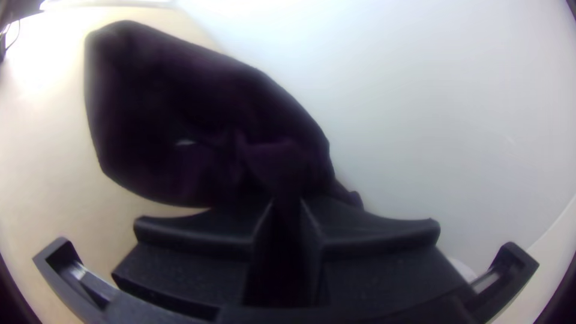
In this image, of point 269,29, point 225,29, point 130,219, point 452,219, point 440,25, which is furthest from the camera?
point 225,29

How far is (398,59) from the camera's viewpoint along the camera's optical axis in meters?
0.390

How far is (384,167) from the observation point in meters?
0.468

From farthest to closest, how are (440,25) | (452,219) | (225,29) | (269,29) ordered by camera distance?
(225,29), (269,29), (452,219), (440,25)

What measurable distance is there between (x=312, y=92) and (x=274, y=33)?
0.211 meters

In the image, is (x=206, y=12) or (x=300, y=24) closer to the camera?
(x=300, y=24)

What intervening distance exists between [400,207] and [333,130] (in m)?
0.280

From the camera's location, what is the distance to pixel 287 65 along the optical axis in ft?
1.781

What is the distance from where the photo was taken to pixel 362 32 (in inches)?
16.37

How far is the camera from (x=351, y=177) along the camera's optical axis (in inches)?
20.49

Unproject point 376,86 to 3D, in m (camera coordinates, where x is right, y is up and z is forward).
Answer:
(0.202, 0.118, 0.434)

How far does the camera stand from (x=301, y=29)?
494mm

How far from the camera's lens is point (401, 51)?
383 mm

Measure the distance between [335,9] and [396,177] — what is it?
44.6 centimetres

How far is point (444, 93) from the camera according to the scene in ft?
1.161

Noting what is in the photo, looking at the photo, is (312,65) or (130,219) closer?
(130,219)

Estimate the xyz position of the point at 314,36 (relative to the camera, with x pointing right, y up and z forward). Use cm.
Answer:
(6.7, 25.9, 48.1)

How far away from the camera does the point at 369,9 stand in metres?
0.390

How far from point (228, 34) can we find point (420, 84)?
0.614 m

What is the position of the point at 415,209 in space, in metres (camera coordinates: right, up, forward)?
(0.334, -0.190, 0.444)

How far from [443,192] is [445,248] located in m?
0.203

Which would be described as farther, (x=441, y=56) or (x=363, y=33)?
(x=363, y=33)

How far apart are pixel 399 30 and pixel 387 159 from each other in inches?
12.15
